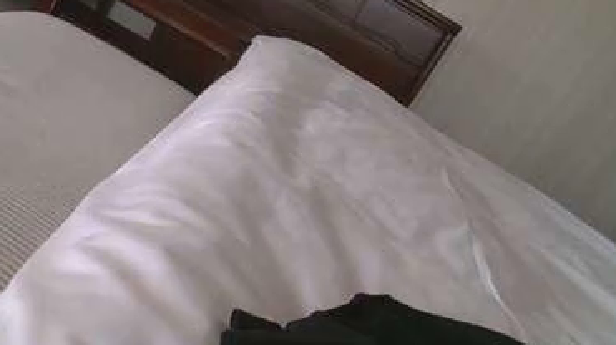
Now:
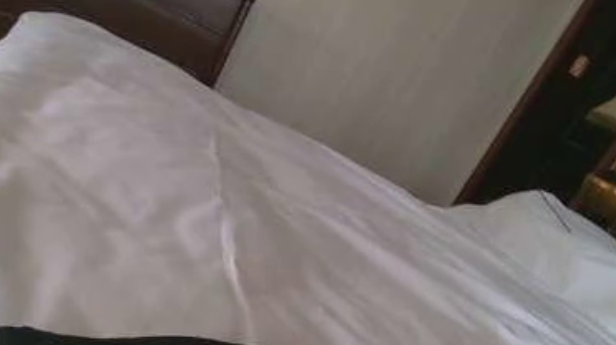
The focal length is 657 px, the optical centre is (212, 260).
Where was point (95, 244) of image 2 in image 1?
[387, 250]
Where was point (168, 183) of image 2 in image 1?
[422, 206]
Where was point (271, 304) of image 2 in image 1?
[530, 323]
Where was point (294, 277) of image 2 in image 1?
[539, 305]
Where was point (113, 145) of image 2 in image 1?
[370, 166]
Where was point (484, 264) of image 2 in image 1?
out of view
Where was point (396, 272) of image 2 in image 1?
out of view
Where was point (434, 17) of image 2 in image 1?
out of view
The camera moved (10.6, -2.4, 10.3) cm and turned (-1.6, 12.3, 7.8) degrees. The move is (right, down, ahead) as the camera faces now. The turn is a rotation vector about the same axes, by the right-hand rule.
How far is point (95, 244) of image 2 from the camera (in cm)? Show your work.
Same point in image 1: (387, 250)
Lens distortion: small
With the camera's turn undone = (387, 250) rotated by (1.6, -12.3, -7.8) degrees = (238, 219)
Shift in x = 238 - 95 = 143 px
Pixels from centre = 238 - 212 = 26 px
Depth = (focal length * move right - pixels from centre * move ahead) / shift = (657 * 10.6 - 26 * 10.3) / 143 = (6964.2 - 267.8) / 143 = 6696.4 / 143 = 46.8 cm
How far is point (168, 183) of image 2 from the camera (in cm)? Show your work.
Same point in image 1: (422, 206)
Lens distortion: small
With the camera's turn undone = (422, 206) rotated by (1.6, -12.3, -7.8) degrees = (265, 173)
Shift in x = 265 - 168 = 97 px
Pixels from centre = 265 - 212 = 53 px
Depth = (focal length * move right - pixels from centre * move ahead) / shift = (657 * 10.6 - 53 * 10.3) / 97 = (6964.2 - 545.9) / 97 = 6418.3 / 97 = 66.2 cm
